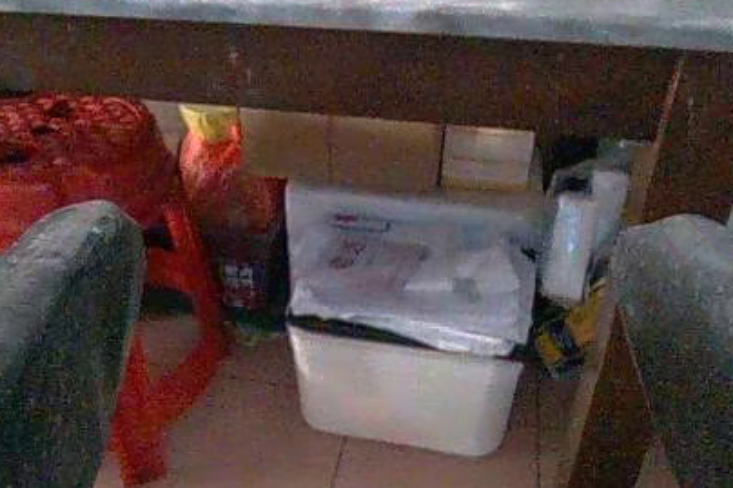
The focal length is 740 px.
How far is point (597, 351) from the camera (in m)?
0.651
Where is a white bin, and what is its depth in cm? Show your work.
Pixel: (369, 389)
Opposite edges: (298, 377), (509, 411)
Apparent size = sqrt((509 - 298)^2 + (411 - 377)^2) = 214 px
Physical size ≈ 28.7 cm
Depth = focal length * physical size / apparent size = 740 * 28.7 / 214 = 99.2 cm
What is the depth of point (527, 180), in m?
1.071
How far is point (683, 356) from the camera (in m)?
0.084
